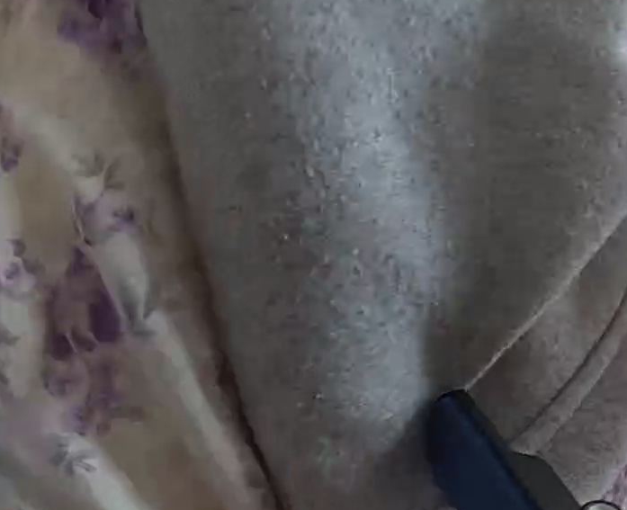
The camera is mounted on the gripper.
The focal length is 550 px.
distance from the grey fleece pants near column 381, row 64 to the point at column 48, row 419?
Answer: 95 mm
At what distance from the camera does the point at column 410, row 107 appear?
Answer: 110 mm
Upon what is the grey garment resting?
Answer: On the floral fabric.
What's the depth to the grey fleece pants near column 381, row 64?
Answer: 107 mm
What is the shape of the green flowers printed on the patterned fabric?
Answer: The flowers are purple, not green.
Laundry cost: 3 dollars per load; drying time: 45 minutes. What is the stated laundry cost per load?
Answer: The stated laundry cost is 3 dollars per load.
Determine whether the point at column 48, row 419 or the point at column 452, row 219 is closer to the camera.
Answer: the point at column 48, row 419
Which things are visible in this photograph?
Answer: A grey garment, a floral-patterned fabric and part of a dark blue and black device are visible.
